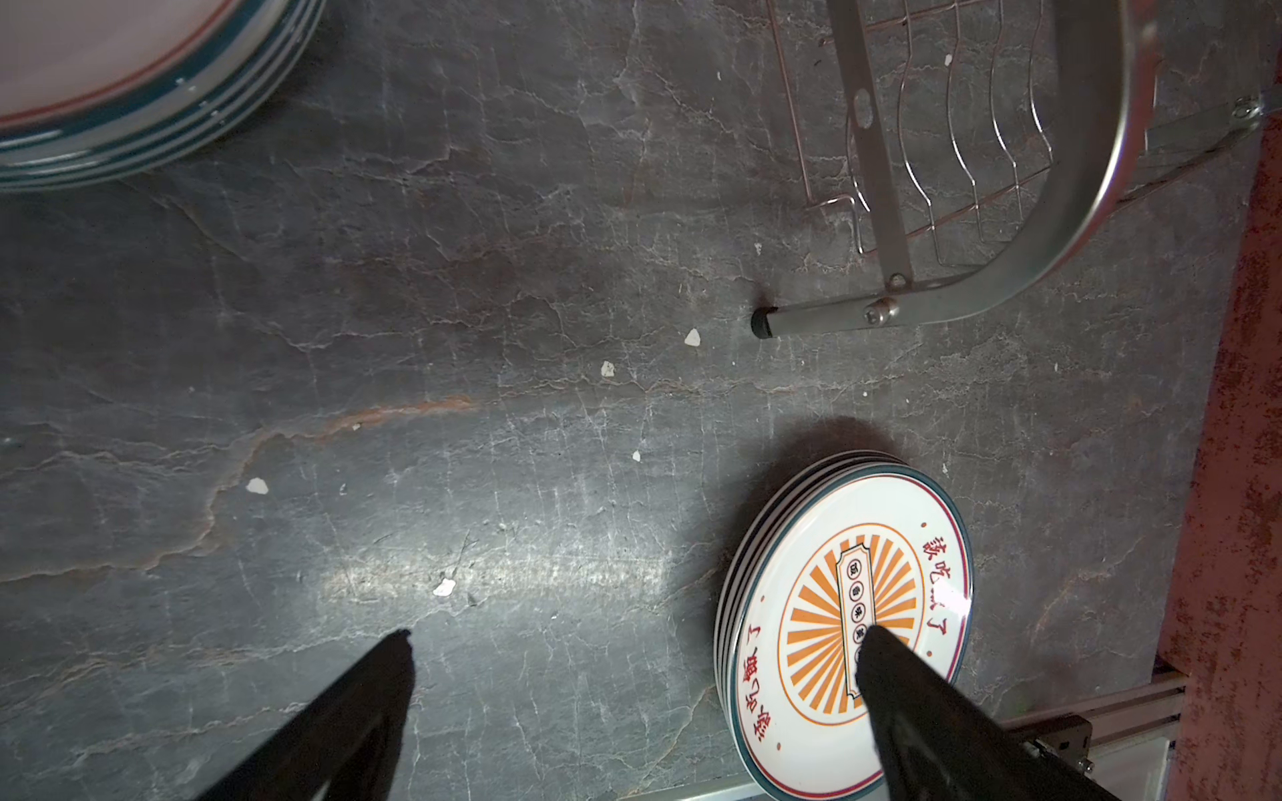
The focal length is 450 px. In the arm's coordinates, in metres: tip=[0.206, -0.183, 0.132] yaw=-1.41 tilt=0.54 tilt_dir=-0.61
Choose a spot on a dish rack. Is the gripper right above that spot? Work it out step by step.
Dish rack: pixel (1008, 145)
Going straight down, the gripper lands at: (533, 491)
Gap right in the picture ~ 0.327 m
Gap up in the picture ~ 0.191 m
Picture right, in the arm's axes = (cos(yaw), sin(yaw)) = (cos(-1.41), sin(-1.41)) = (0.160, -0.987)
Picture up, in the arm's axes = (-sin(yaw), cos(yaw)) = (0.987, 0.160)
Move = gap right * picture right + gap up * picture up = 0.327 * (0.160, -0.987) + 0.191 * (0.987, 0.160) = (0.241, -0.292) m
New position = tip + move = (0.206, -0.183) + (0.241, -0.292) = (0.447, -0.475) m
Distance to move = sqrt(0.241**2 + (-0.292)**2) = 0.379 m
Lined up (within 0.02 m)? 0.379 >= 0.02, so no
